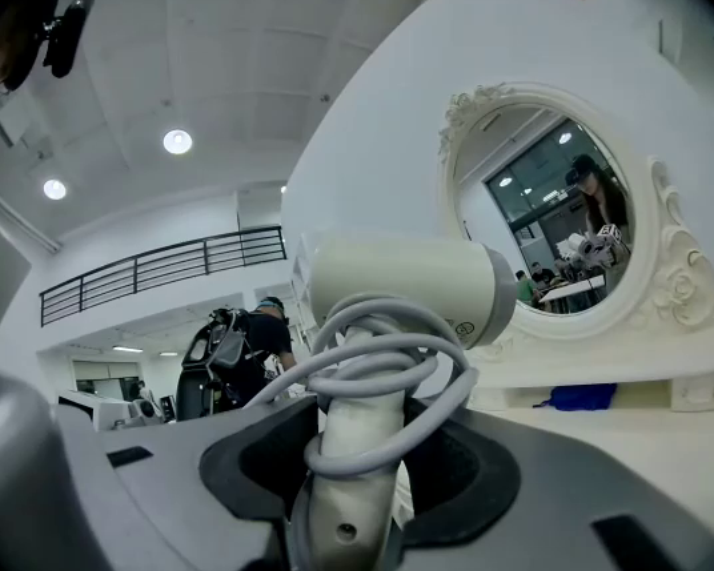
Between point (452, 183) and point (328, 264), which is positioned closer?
point (328, 264)

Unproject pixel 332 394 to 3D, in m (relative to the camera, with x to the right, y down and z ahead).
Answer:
(-0.012, 0.052, 0.087)

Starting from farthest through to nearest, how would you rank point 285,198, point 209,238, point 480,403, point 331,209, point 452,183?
point 209,238, point 285,198, point 331,209, point 452,183, point 480,403

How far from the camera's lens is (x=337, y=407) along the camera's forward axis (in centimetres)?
8.8

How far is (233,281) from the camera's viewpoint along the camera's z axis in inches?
128.25

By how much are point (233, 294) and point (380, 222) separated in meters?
3.19

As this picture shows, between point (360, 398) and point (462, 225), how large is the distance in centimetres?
66.6

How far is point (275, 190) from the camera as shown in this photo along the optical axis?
14.789 ft

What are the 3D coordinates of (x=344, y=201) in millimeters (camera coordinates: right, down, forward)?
(-83, -548, 1267)

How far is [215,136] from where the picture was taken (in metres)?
3.27

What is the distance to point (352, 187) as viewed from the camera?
115.1cm

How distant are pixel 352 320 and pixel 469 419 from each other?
0.241 feet

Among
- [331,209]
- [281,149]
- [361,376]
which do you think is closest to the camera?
[361,376]

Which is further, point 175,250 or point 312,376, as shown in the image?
point 175,250

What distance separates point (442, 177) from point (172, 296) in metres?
4.23

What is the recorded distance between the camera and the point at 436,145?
0.59 m

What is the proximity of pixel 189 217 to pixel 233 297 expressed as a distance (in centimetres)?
222.4

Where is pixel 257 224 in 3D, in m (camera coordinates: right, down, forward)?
(-2.233, -1.405, 4.227)

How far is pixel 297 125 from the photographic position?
3.98m

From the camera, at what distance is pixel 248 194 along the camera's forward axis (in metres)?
4.30

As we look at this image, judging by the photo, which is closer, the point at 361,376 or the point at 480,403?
the point at 361,376

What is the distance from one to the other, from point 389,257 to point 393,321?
37mm

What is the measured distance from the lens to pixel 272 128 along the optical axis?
3.81 metres
